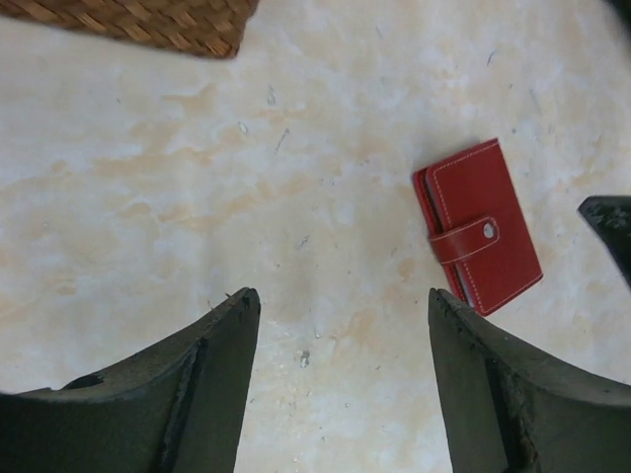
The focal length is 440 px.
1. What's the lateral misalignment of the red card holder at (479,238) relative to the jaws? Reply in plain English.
The left/right displacement of the red card holder at (479,238) relative to the tool tip is 8.7 cm right.
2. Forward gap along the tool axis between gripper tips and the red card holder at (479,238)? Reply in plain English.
Looking down the gripper's axis, the fingertips are behind the red card holder at (479,238) by 10.1 cm.
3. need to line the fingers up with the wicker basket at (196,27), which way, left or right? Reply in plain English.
Horizontally, the wicker basket at (196,27) is offset from the gripper to the left.
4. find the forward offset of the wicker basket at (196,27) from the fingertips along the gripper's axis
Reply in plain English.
In the gripper's forward direction, the gap from the tips to the wicker basket at (196,27) measures 11.7 cm.
